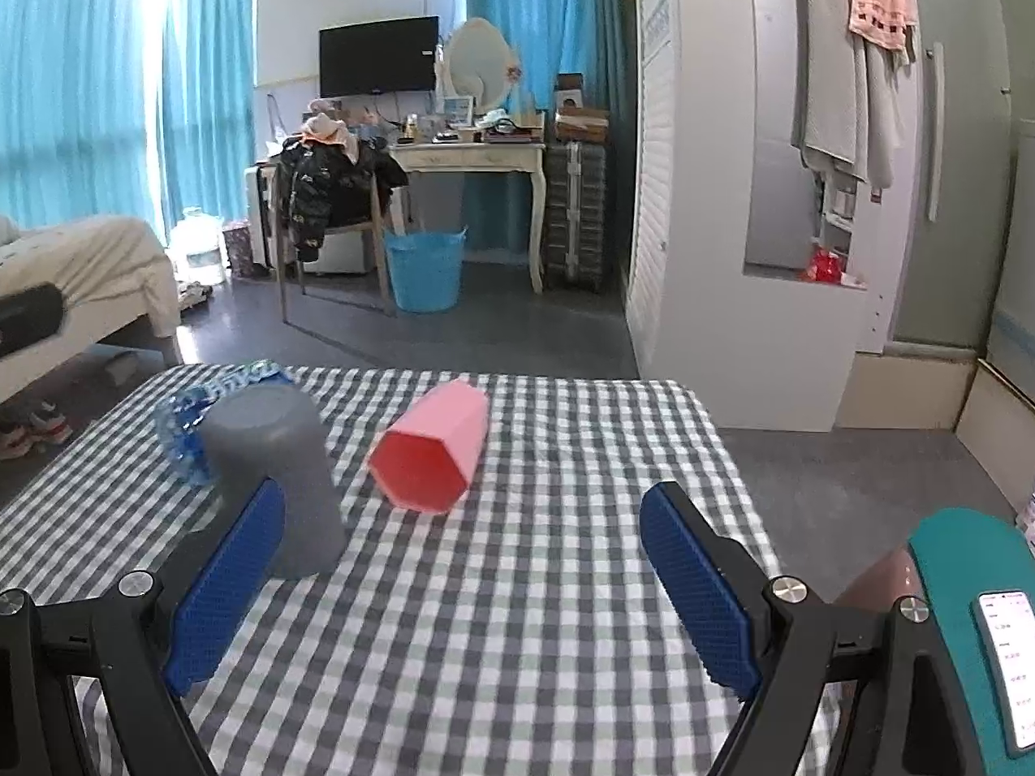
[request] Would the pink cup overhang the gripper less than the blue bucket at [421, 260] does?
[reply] Yes
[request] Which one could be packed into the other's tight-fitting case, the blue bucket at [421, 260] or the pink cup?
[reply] The pink cup
